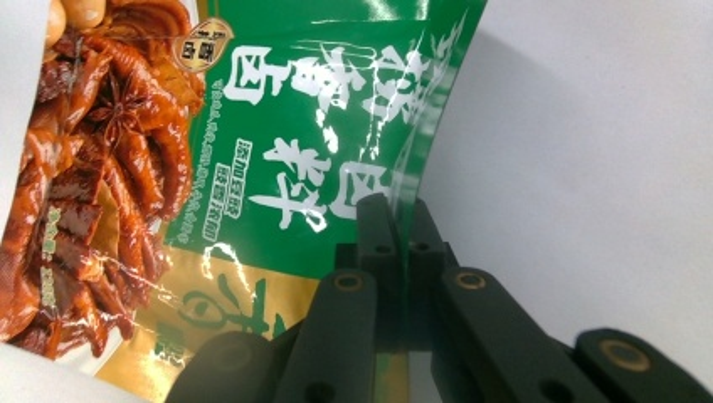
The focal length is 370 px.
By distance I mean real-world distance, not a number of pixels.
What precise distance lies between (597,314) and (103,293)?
0.578ft

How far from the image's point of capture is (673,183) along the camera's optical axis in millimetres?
109

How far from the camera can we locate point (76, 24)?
0.17 meters

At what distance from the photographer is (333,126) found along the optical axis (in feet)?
0.40

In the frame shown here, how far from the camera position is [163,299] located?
13.6 cm

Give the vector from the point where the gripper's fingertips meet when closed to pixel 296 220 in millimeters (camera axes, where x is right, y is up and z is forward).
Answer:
(-29, 0, 11)

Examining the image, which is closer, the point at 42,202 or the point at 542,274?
the point at 542,274

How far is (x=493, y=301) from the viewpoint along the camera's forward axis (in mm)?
65

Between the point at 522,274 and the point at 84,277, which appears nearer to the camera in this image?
the point at 522,274

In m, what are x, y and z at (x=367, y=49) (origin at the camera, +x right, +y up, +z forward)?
(0.004, 0.051, 0.124)

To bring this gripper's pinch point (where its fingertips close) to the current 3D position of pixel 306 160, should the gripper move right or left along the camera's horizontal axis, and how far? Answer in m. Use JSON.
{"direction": "left", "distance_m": 0.025}

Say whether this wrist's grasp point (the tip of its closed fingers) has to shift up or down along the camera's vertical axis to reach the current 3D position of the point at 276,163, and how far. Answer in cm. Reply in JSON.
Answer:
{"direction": "up", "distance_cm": 1.9}

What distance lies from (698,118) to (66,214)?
22.9 centimetres

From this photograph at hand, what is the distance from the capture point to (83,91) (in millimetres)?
157

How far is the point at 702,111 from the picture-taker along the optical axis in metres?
0.11

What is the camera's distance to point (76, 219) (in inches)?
5.85

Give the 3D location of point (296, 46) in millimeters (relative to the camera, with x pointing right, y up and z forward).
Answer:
(-21, 56, 131)

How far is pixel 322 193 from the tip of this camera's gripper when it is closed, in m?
0.02

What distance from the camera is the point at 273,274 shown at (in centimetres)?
12.3

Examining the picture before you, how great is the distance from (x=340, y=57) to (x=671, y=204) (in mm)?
113

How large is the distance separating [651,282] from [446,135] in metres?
0.08

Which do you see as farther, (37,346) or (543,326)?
(37,346)

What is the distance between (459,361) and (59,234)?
16.7cm

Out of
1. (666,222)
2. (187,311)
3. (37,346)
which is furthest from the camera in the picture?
(37,346)

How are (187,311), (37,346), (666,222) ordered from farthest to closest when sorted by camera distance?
(37,346) > (187,311) > (666,222)

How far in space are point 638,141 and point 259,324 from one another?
0.14m

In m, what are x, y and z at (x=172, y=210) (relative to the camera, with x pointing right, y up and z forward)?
(-0.068, -0.004, 0.136)
